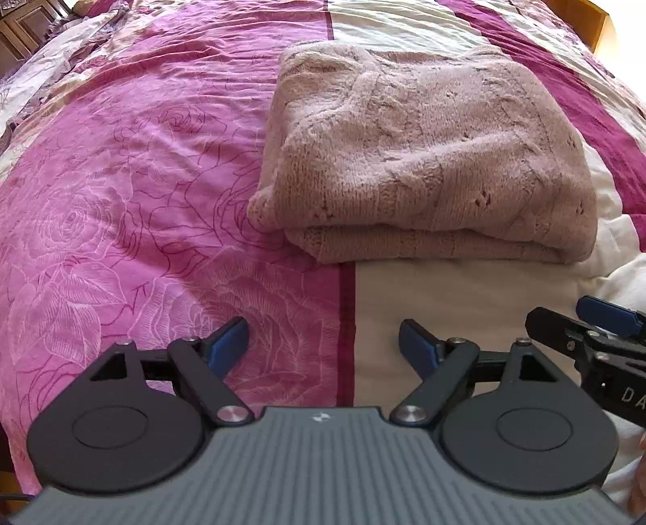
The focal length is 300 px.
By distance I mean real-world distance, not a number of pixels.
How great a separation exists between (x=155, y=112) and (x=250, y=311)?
224 mm

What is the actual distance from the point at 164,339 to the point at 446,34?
21.25 inches

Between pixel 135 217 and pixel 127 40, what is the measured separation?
0.622 m

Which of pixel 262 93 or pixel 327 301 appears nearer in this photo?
pixel 327 301

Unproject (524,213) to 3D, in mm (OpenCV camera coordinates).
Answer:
(106, -22, 134)

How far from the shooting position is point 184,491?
36mm

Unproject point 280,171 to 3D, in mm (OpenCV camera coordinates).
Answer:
(-19, -36, 127)

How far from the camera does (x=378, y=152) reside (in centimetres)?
14.7

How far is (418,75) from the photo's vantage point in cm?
18.4

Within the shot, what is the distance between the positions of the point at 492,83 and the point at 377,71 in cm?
8.4

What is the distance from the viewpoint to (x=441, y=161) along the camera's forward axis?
0.415 ft

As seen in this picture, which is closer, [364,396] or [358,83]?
[364,396]

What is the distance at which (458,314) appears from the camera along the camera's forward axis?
15.8cm

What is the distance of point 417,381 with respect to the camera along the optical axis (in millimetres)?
140

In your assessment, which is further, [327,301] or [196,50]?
[196,50]

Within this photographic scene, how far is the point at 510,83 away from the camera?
0.160 metres

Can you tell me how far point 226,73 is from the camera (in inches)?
11.09

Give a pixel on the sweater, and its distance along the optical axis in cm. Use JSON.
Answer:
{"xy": [427, 158], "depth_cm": 12.9}
